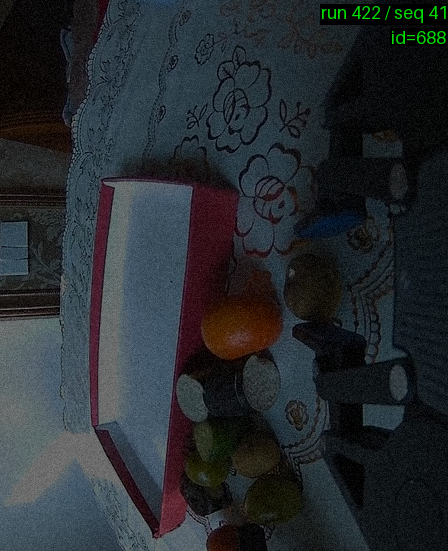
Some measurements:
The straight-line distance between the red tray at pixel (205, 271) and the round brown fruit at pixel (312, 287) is 3.2 in.
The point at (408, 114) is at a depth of 2.0 in.
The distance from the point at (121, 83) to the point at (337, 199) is 16.4 in.
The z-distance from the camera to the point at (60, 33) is 47.1 in.
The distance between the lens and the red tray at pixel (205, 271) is 8.3 in.
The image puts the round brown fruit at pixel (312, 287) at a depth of 5.8 in.
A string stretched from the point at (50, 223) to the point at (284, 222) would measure 38.5 in.
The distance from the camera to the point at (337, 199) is 3.7 in.
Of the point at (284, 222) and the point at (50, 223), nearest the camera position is the point at (284, 222).
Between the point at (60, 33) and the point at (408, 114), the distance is 70.8 in.
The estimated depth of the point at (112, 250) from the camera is 14.0 in.
